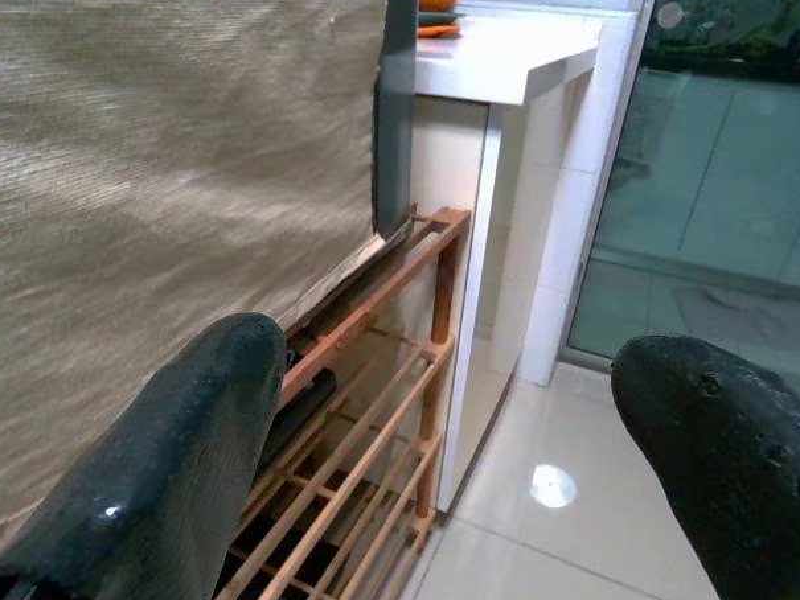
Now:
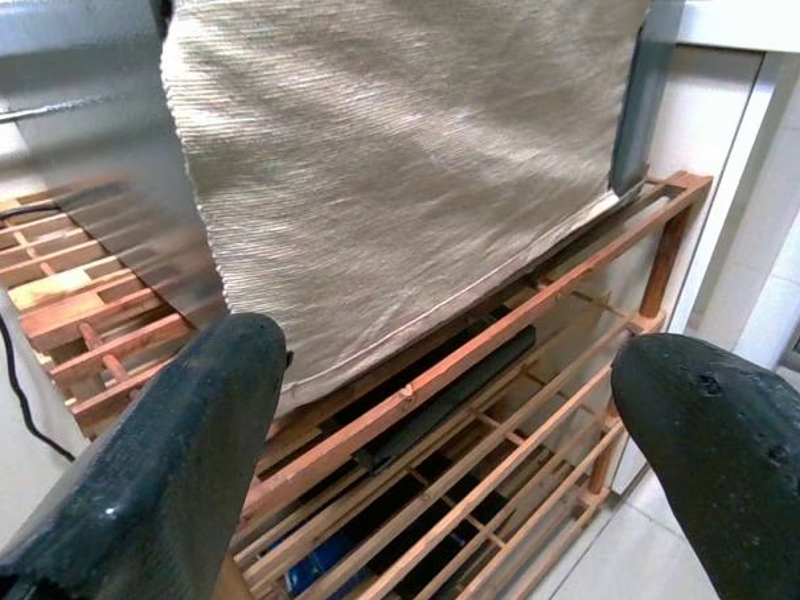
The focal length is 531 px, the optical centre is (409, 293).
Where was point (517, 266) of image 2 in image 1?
[288, 323]
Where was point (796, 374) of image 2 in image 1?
[573, 367]
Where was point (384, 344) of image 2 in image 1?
hidden
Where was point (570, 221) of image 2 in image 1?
[339, 269]
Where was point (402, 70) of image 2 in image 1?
[92, 136]
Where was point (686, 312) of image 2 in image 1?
[470, 333]
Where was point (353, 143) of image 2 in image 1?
[34, 224]
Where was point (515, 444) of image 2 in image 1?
[325, 498]
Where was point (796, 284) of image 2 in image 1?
[557, 291]
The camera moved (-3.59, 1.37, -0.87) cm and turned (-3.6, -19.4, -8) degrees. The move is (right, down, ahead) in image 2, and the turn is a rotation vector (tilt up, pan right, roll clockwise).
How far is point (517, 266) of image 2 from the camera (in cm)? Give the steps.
Same point in image 1: (288, 323)
Lens distortion: small
Without the rotation = (288, 323) rotated by (3.6, 19.4, 8) degrees = (469, 285)
Parallax in x = 469 - 517 = -48 px
Pixels from centre = 469 - 409 = 60 px
Depth = (focal length * move right - pixels from centre * move ahead) / parallax = (531 * (-3.59) - 60 * (-0.87)) / (-48) = (-1906.29 - (-52.2)) / (-48) = -1854.09 / (-48) = 38.6 cm
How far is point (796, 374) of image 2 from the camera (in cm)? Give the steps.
Same point in image 1: (573, 367)
Lens distortion: small
Without the rotation = (573, 367) rotated by (3.6, 19.4, 8) degrees = (787, 383)
Parallax in x = 787 - 796 = -9 px, too small to triangulate
Depth: about 104.3 cm
